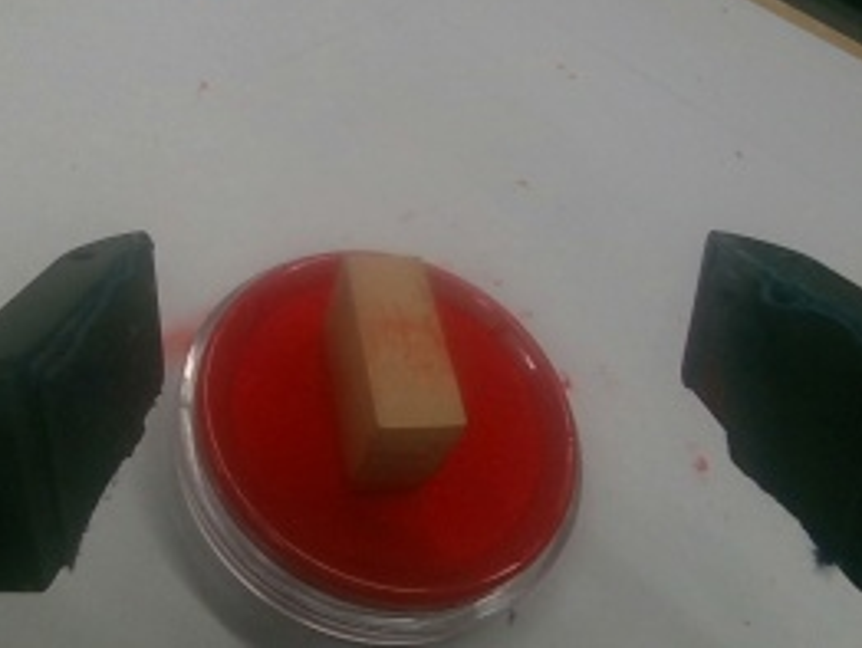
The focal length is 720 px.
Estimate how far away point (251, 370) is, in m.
0.136
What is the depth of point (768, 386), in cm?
8.1
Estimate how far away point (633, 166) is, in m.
0.248
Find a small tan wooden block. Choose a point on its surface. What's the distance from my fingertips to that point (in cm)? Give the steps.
Where the fingertips would meet: pixel (423, 294), depth ≈ 11.2 cm
Small tan wooden block: pixel (399, 406), depth ≈ 11.1 cm
Forward = object depth - fingertip depth = 11.1 - 11.2 = -0.1 cm
Right of the fingertips ≈ -0.4 cm
Down from the fingertips ≈ 1.7 cm
Distance = sqrt(forward^2 + right^2 + down^2) = sqrt((-0.1)^2 + (-0.4)^2 + 1.7^2) = 1.7 cm
